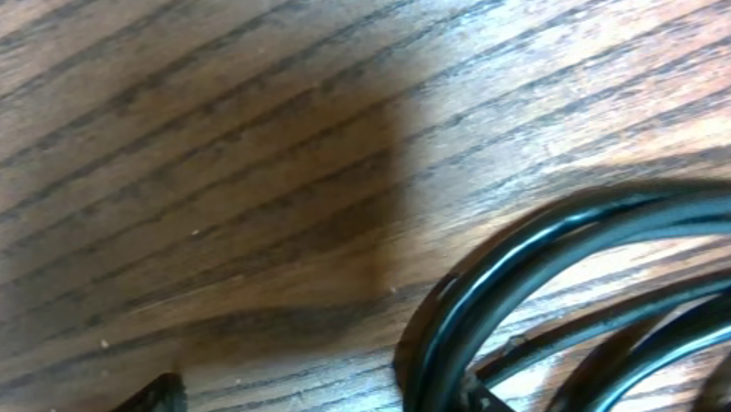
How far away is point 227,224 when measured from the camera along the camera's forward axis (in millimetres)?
84

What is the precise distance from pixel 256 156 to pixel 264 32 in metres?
0.02

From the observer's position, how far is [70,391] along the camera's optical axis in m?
0.09

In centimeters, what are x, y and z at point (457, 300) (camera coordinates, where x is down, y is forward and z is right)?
(1.7, 9.0, 1.7)

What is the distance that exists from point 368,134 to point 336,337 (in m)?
0.04

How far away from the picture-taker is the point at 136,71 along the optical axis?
76 millimetres

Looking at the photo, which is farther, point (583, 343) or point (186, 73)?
point (583, 343)

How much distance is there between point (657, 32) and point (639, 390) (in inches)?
2.67

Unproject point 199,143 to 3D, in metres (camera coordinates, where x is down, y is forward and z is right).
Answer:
(-0.010, 0.080, -0.028)

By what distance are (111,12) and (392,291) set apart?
0.07m

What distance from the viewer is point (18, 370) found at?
3.44 inches

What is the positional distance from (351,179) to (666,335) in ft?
0.22

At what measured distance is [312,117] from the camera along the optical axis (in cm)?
8.1

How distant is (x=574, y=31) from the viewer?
0.08 meters

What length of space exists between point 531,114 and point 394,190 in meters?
0.03

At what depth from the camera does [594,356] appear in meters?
0.10

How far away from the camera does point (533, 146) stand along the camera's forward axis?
0.09 m

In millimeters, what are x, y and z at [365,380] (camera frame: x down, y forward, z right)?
(34, 95, 0)

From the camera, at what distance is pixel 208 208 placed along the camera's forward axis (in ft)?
0.27

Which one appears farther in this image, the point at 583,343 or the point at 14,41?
the point at 583,343
